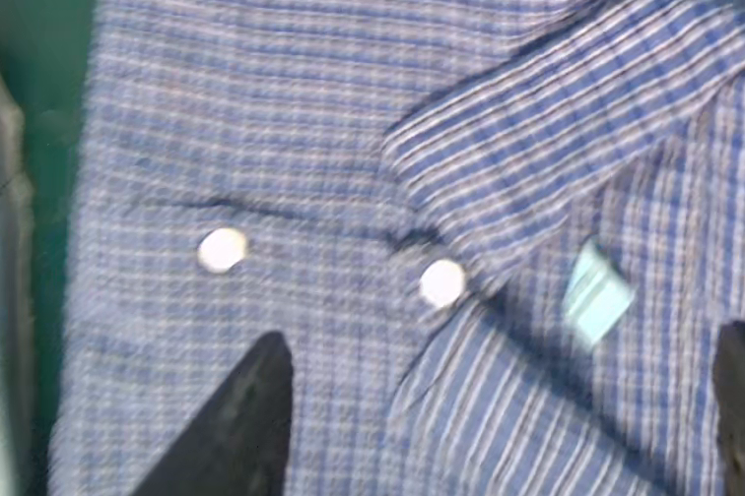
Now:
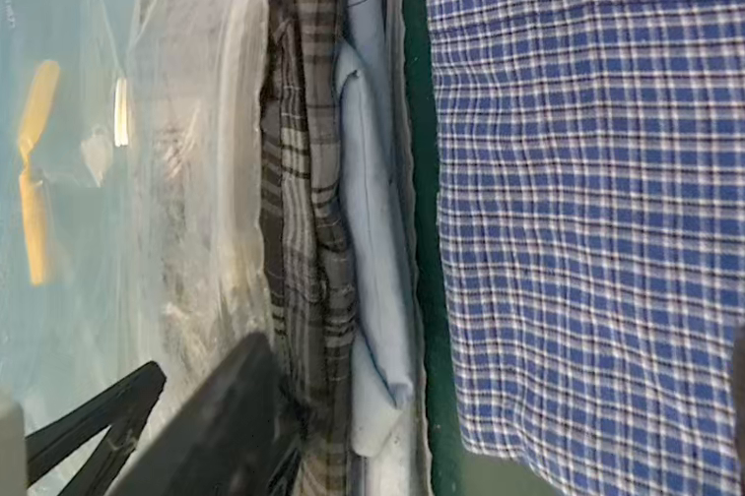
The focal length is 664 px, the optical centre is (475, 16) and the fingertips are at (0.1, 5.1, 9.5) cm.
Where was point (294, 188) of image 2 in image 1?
out of view
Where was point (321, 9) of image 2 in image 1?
out of view
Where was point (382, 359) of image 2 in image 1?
out of view
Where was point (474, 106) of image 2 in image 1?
[120, 349]
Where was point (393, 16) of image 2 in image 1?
[17, 211]
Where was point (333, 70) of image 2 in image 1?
out of view
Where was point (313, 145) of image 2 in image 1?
out of view
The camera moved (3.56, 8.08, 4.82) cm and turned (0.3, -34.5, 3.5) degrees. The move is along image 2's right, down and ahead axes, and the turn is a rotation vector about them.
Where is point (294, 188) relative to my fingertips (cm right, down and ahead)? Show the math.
Match in image 1: out of view, so can't triangulate
Estimated depth ≈ 26.8 cm
Right of the camera ≈ -7.3 cm
Down from the camera ≈ 6.5 cm
Offset = (right, down, depth) - fingertips = (-7.3, 6.5, 26.8) - (0.1, 5.1, 9.5) = (-7.4, 1.4, 17.3) cm
Would closing now pinch that exact spot? no
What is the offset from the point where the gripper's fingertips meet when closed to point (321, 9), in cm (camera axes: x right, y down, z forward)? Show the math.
Match in image 1: out of view, so can't triangulate
Estimated depth ≈ 26.2 cm
Right of the camera = (x - centre x) · depth / focal length = (321 - 475) · 26.2 / 664 = -6.1 cm
Down from the camera = (y - centre y) · depth / focal length = (9 - 16) · 26.2 / 664 = -0.3 cm
Offset = (right, down, depth) - fingertips = (-6.1, -0.3, 26.2) - (0.1, 5.1, 9.5) = (-6.2, -5.4, 16.7) cm
Would closing now pinch that exact spot? no
